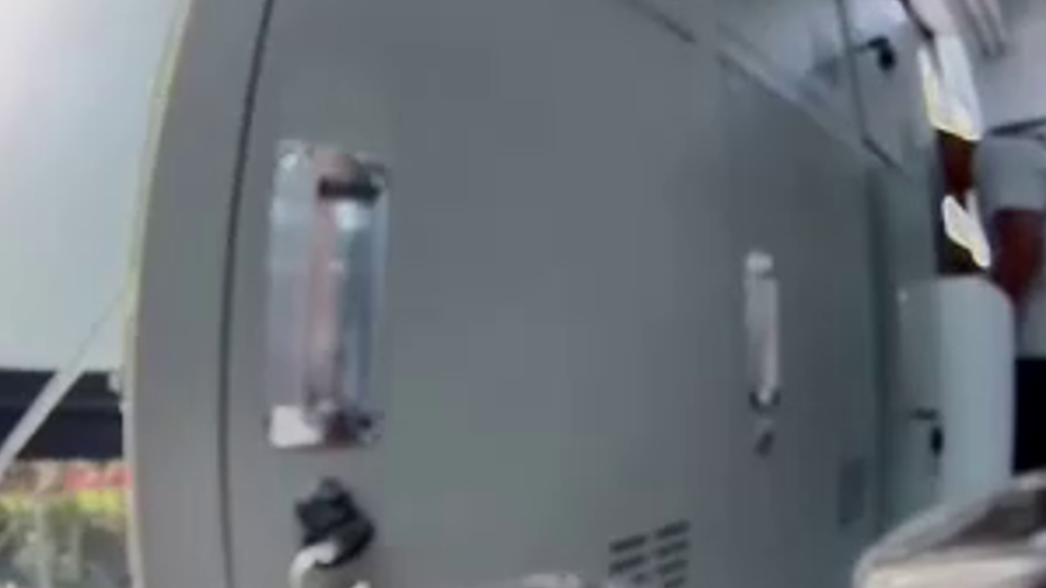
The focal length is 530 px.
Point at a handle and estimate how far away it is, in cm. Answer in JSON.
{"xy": [323, 295], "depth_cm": 18.0}
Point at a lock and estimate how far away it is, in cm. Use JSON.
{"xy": [334, 537], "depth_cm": 15.2}
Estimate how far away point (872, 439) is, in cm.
48.7
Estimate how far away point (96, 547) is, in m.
0.630
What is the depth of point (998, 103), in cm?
476.3
